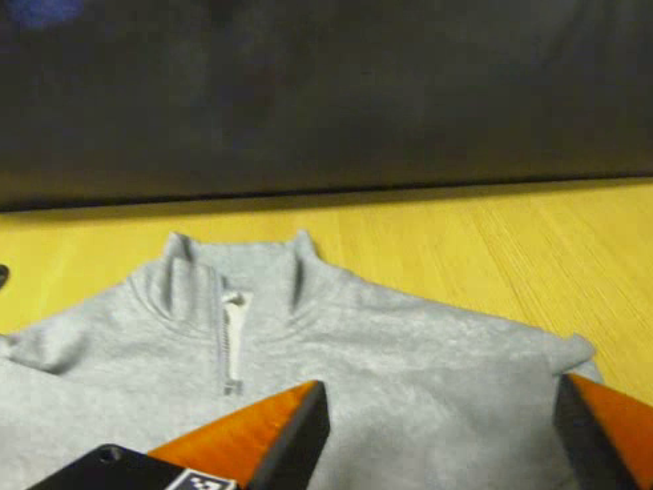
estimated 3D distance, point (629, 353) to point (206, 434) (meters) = 0.309
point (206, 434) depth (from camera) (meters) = 0.115
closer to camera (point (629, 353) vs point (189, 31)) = point (629, 353)
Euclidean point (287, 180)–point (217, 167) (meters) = 0.075
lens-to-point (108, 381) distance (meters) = 0.265
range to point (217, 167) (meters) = 0.418
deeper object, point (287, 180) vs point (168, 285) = point (287, 180)
